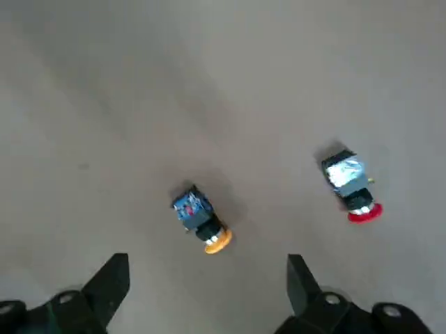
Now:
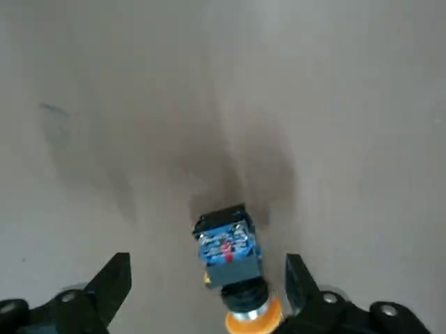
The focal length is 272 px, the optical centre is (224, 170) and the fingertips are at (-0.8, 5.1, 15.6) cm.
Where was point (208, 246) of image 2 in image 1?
[179, 211]
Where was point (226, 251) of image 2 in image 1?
[188, 210]
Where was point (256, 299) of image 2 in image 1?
[213, 230]
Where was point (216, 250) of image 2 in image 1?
[184, 211]
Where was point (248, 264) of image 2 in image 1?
[201, 213]
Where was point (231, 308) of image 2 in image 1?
[203, 239]
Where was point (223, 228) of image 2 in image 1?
[183, 200]
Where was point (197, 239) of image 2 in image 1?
[173, 208]
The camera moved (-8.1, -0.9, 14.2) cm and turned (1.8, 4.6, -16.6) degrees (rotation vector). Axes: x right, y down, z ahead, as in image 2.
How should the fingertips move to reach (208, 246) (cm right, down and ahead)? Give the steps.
Match in image 1: (179, 211)
Lens distortion: small
Corrected for the turn = (179, 211) rotated by (-1.8, -4.6, 16.6) degrees = (145, 202)
Parallax in x = 145 − 208 = -63 px
Pixels from centre = 145 − 224 = -79 px
Depth = (focal length × move right − pixels from centre × move ahead) ÷ parallax = (272 × (-8.1) − (-79) × 14.2) ÷ (-63) = (-2203.2 − (-1121.8)) ÷ (-63) = -1081.4 ÷ (-63) = 17.2 cm
Right of the camera = (x − centre x) × depth ÷ focal length = (208 − 224) × 17.2 ÷ 272 = -1.0 cm
Down from the camera = (y − centre y) × depth ÷ focal length = (246 − 170) × 17.2 ÷ 272 = 4.8 cm
From the fingertips = (right, down, depth) − fingertips = (-1.0, 4.8, 17.2) − (-0.8, 5.1, 15.6) = (-0.2, -0.3, 1.6) cm
Would closing now pinch that exact spot? no
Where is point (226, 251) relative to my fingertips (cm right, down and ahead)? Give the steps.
Match in image 1: (188, 210)
Lens distortion: small
Corrected for the turn = (188, 210) rotated by (-1.8, -4.6, 16.6) degrees = (154, 204)
Parallax in x = 154 − 226 = -72 px
Pixels from centre = 154 − 224 = -70 px
Depth = (focal length × move right − pixels from centre × move ahead) ÷ parallax = (272 × (-8.1) − (-70) × 14.2) ÷ (-72) = (-2203.2 − (-994)) ÷ (-72) = -1209.2 ÷ (-72) = 16.8 cm
Right of the camera = (x − centre x) × depth ÷ focal length = (226 − 224) × 16.8 ÷ 272 = 0.1 cm
Down from the camera = (y − centre y) × depth ÷ focal length = (251 − 170) × 16.8 ÷ 272 = 5.0 cm
From the fingertips = (right, down, depth) − fingertips = (0.1, 5.0, 16.8) − (-0.8, 5.1, 15.6) = (0.9, -0.1, 1.2) cm
Would closing now pinch that exact spot? maybe
